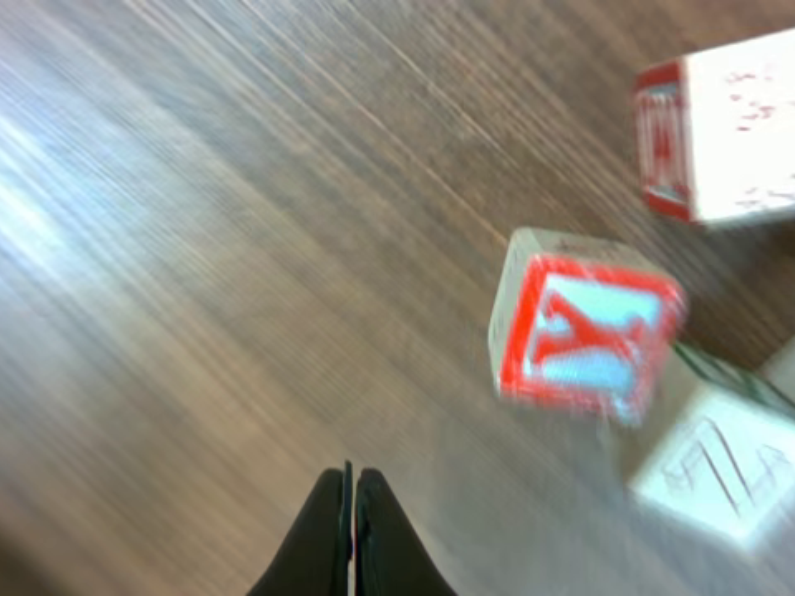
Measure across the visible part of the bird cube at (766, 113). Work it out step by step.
True span ≈ 3.0 cm
Endpoints: (754, 39), (783, 215)
Span in pixels = √((783 - 754)² + (215 - 39)²) = 178 px
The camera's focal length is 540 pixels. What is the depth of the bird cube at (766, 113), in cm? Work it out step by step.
Depth = focal length × true span / span in pixels = 540 × 3.0 / 178 = 9.1 cm
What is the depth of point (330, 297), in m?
0.146
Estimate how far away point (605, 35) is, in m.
0.115
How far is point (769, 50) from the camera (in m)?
0.086
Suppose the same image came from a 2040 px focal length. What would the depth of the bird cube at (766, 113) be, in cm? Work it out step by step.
Depth = focal length × true span / span in pixels = 2040 × 3.0 / 178 = 34.4 cm
